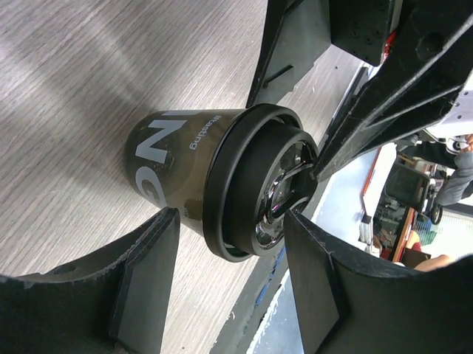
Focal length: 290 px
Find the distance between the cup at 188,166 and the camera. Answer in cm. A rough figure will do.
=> About 14 centimetres
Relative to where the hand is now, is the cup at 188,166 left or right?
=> Left
